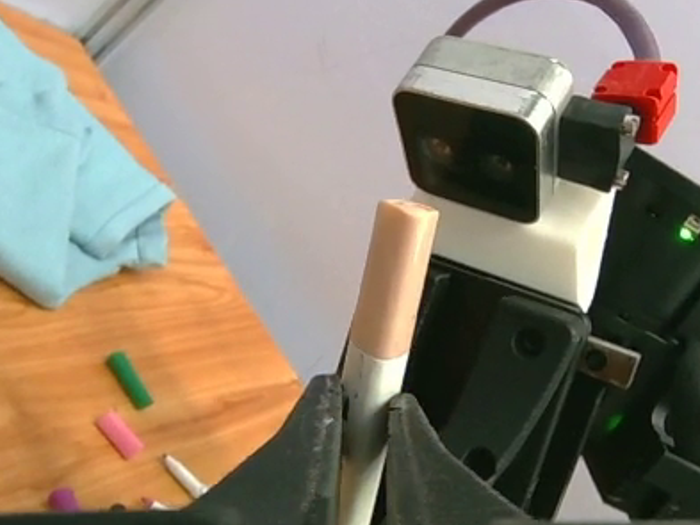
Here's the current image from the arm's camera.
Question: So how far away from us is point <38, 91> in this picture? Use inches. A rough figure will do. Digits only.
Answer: 22

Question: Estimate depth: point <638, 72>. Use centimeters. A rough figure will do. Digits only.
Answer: 19

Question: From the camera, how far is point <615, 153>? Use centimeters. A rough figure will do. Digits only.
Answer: 18

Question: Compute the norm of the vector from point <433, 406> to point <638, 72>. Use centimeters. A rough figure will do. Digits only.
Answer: 11

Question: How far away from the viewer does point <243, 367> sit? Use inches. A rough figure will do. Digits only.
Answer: 24

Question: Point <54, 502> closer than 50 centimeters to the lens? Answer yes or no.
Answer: yes

